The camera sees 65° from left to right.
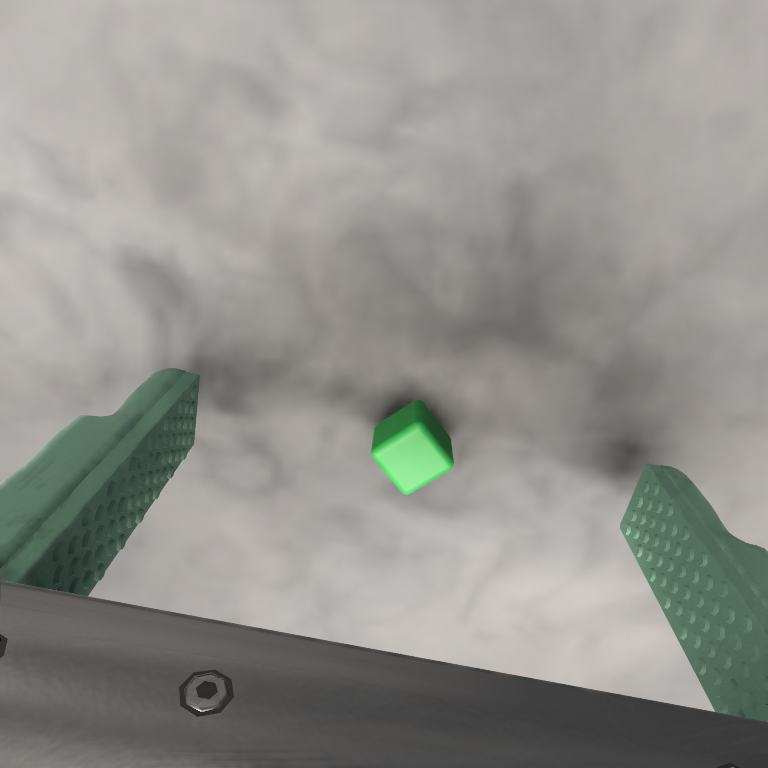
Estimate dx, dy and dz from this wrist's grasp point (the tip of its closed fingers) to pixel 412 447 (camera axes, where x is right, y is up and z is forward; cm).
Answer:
(-0.1, 0.2, -0.3)

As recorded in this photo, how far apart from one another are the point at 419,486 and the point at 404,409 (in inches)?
0.80

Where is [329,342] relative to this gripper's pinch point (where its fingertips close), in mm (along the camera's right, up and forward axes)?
(-22, 28, 4)

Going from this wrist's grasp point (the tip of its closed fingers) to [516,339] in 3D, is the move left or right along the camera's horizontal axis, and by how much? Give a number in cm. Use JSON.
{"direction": "right", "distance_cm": 2.5}

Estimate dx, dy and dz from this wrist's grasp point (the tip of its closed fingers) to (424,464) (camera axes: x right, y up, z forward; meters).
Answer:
(0.002, -0.003, -0.002)

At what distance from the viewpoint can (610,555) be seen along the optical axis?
0.581ft

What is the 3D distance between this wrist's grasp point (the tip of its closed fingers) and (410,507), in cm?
2.9

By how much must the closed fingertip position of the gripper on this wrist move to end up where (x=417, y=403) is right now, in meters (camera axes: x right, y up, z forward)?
(0.000, 0.012, 0.005)

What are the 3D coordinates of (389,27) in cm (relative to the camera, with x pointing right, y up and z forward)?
(0.1, 7.5, 12.8)

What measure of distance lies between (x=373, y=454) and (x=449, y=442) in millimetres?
22

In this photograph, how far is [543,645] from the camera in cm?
19.2

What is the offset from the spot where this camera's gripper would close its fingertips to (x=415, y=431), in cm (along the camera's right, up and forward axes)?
(-0.1, 0.6, -0.5)

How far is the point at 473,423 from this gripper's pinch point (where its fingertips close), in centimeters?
2.0

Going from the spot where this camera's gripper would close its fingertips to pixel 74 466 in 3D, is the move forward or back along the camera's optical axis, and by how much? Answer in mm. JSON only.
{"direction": "back", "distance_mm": 50}

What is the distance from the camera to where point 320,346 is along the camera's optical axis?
0.512 feet

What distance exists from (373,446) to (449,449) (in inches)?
0.77

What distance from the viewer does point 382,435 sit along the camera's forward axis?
153mm

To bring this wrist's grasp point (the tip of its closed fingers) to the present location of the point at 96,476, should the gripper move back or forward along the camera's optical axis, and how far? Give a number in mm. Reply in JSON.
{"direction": "back", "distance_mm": 50}

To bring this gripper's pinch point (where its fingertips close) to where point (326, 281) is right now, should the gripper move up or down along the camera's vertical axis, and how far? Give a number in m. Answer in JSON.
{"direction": "up", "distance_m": 0.042}

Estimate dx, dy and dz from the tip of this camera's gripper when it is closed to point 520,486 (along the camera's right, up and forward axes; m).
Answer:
(0.030, -0.011, 0.018)
